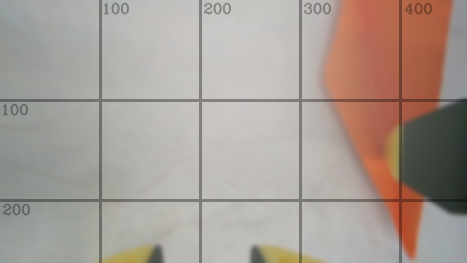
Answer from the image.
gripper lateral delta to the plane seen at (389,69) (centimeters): 13.4 to the right
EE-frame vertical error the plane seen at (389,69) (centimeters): 2.0 up
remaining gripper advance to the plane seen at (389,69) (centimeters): 15.9
